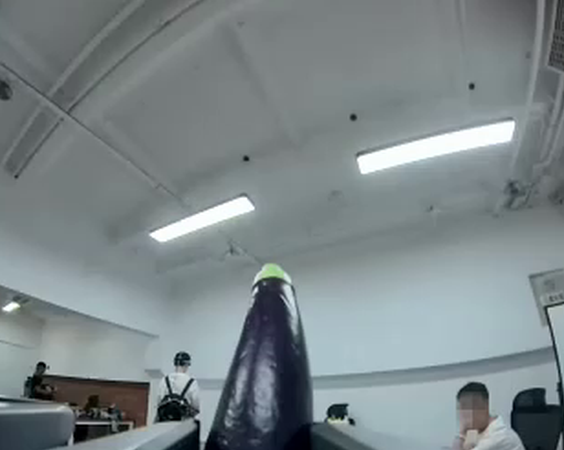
Which has the lower depth value, the spot at (x=299, y=236) or the spot at (x=376, y=185)?
=> The spot at (x=376, y=185).
Let me check the distance from the spot at (x=317, y=284) to the spot at (x=376, y=185). [meters]
=> 1.45 meters.
Pick the nearer of the spot at (x=445, y=425) and the spot at (x=379, y=282).
=> The spot at (x=445, y=425).
In the actual world, the spot at (x=332, y=174) is how far from the spot at (x=379, y=282), in meters?
=> 1.42 meters.
Depth to the spot at (x=317, y=284), please. [meters]
=> 3.61 meters.
What's the camera depth reading for the spot at (x=253, y=141), in meters?
=> 2.81 meters.
